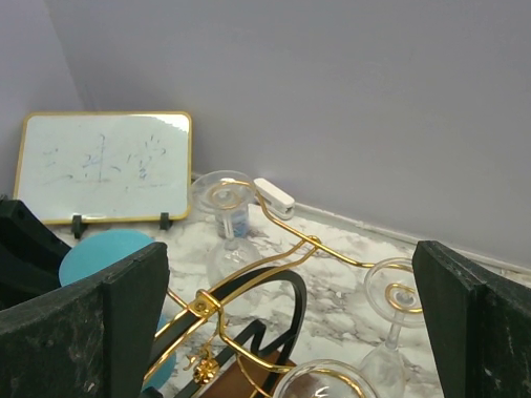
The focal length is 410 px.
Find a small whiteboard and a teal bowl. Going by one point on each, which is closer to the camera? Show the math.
Small whiteboard: pixel (94, 166), depth ≈ 74.0 cm
Teal bowl: pixel (102, 250), depth ≈ 33.6 cm
Compare the depths: 33.6 < 74.0
Closer: teal bowl
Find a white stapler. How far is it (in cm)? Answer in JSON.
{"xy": [279, 203], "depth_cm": 77.1}
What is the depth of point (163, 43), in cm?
71.2
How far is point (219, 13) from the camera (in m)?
0.641
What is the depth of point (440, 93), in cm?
59.9
